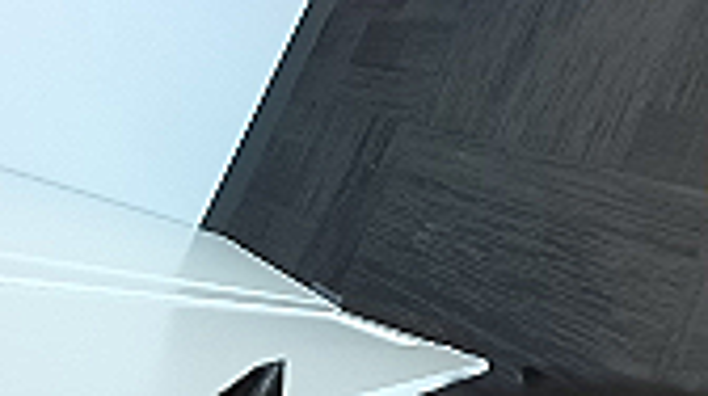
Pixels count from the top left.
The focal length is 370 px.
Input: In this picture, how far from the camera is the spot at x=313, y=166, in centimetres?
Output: 117.4 cm
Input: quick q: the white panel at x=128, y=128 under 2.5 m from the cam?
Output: yes
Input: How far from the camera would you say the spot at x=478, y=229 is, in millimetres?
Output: 850 mm
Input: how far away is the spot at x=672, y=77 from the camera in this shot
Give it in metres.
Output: 0.746 m
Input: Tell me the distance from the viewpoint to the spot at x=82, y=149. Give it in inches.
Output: 40.3 in
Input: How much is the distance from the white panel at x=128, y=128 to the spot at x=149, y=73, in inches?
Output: 6.8 in
